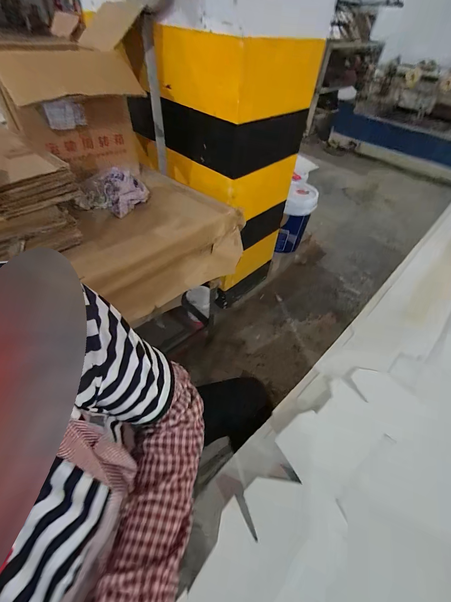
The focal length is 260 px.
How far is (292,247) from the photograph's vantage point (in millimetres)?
1867

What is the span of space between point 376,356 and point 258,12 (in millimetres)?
1396

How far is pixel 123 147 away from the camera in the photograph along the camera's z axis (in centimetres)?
100.5

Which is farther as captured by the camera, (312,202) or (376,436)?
(312,202)

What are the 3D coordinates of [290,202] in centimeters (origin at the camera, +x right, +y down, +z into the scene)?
(41.6, -63.2, 166.7)

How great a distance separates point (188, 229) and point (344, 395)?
62.9cm

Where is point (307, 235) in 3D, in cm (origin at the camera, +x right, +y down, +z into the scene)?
(70.9, -56.6, 222.7)

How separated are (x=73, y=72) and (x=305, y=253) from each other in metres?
1.761

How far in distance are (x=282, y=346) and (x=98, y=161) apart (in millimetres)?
1274

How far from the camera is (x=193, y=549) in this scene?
425 mm

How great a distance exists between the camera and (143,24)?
95.9cm

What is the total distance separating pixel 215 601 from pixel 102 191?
1.036 metres

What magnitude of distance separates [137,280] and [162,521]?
590 mm

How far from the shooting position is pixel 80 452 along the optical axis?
8.73 inches

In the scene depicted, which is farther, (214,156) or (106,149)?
(214,156)

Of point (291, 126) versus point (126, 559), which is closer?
point (126, 559)

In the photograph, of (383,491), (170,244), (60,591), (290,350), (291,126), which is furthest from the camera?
(290,350)

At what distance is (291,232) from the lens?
5.780ft

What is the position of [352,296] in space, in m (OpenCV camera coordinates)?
(0.930, -0.035, 1.891)

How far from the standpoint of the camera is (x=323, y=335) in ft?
5.275

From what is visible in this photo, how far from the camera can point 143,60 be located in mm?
1050

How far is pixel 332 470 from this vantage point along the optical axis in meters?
0.475

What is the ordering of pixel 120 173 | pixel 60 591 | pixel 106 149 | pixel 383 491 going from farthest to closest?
pixel 106 149 → pixel 120 173 → pixel 383 491 → pixel 60 591
